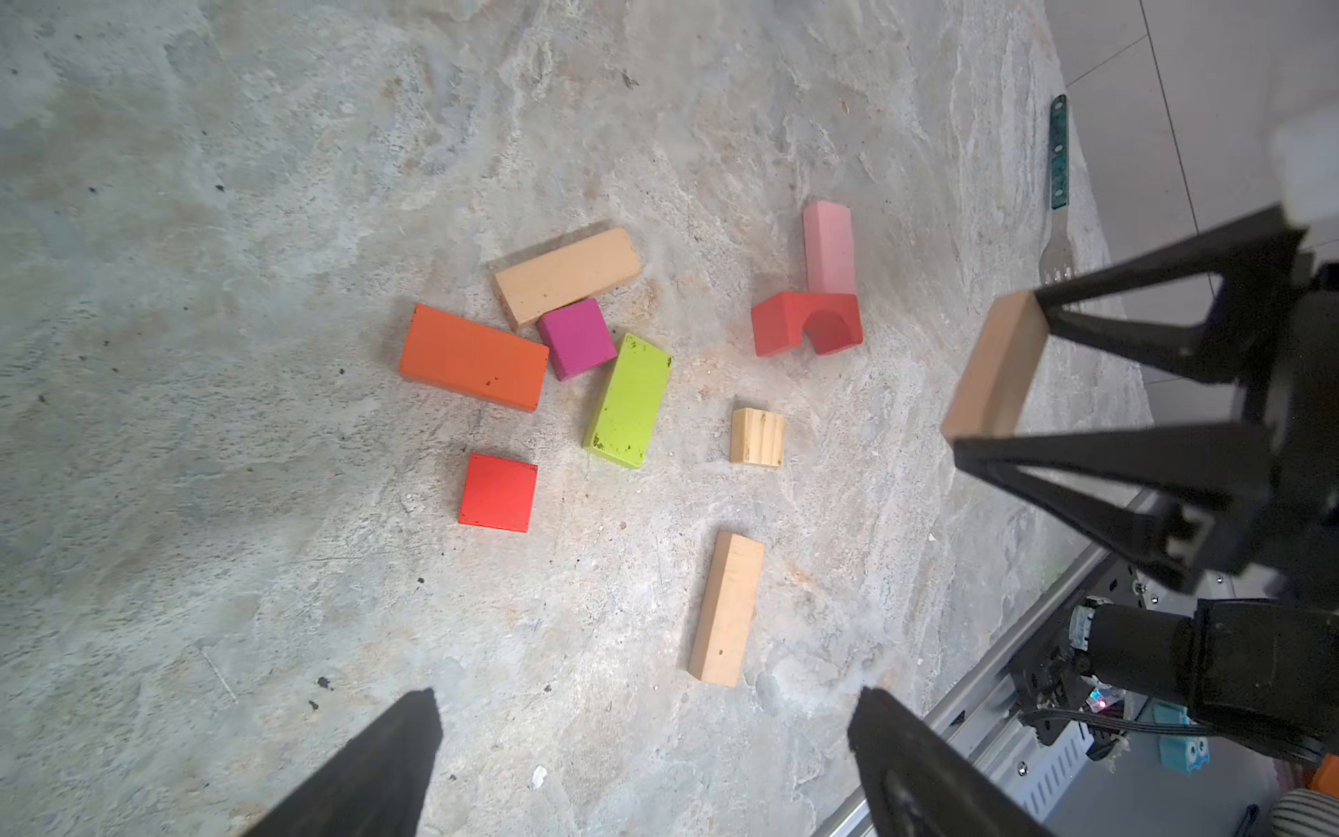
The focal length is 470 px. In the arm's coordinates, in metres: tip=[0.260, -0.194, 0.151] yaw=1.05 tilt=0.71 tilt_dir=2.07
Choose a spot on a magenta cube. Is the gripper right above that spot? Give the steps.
Magenta cube: pixel (577, 336)
Where the gripper would land: (514, 597)
Gap right in the picture ≈ 0.023 m
Gap up in the picture ≈ 0.119 m
Picture right, in the arm's axes = (cos(yaw), sin(yaw)) = (cos(1.05), sin(1.05)) = (0.498, 0.867)
Picture up, in the arm's axes = (-sin(yaw), cos(yaw)) = (-0.867, 0.498)
Move = gap right * picture right + gap up * picture up = 0.023 * (0.498, 0.867) + 0.119 * (-0.867, 0.498) = (-0.092, 0.079) m
Target = tip + move = (0.260, -0.194) + (-0.092, 0.079) = (0.168, -0.115) m
Length of the move = sqrt((-0.092)^2 + 0.079^2) = 0.121 m
Lined up (within 0.02 m)? 0.121 >= 0.02, so no
